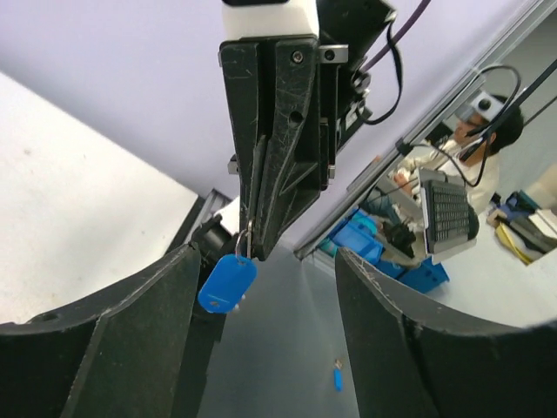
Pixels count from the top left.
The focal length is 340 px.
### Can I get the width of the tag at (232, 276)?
Approx. 0.9 inches

